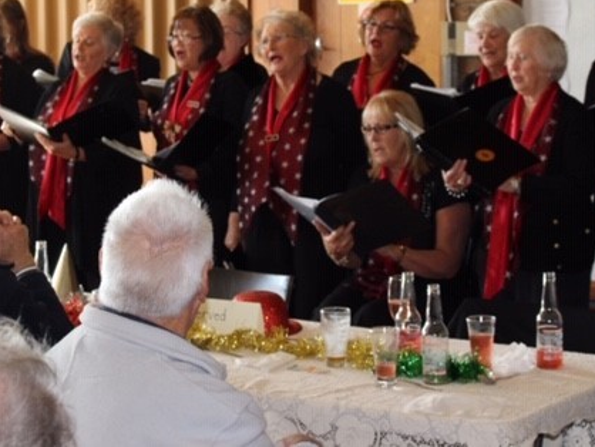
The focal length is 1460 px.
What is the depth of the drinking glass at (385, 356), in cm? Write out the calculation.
Endpoints: (385, 326), (385, 386)
Real size ≈ 15.0 cm
Size in the image = 386 - 326 = 60 px
Distance = focal length · real size / size in the image = 1460 · 15.0 / 60 = 365.0 cm
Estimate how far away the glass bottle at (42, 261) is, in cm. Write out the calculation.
Endpoints: (42, 240), (44, 275)
Real size ≈ 10.6 cm
Size in the image = √((44 - 42)² + (275 - 240)²) = 35 px
Distance = focal length · real size / size in the image = 1460 · 10.6 / 35 = 442.2 cm
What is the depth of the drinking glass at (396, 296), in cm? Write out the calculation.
Endpoints: (396, 274), (393, 320)
Real size ≈ 12.9 cm
Size in the image = √((396 - 393)² + (320 - 274)²) = 46 px
Distance = focal length · real size / size in the image = 1460 · 12.9 / 46 = 409.4 cm
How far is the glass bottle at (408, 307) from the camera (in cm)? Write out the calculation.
Endpoints: (408, 271), (408, 351)
Real size ≈ 20.8 cm
Size in the image = 351 - 271 = 80 px
Distance = focal length · real size / size in the image = 1460 · 20.8 / 80 = 379.6 cm
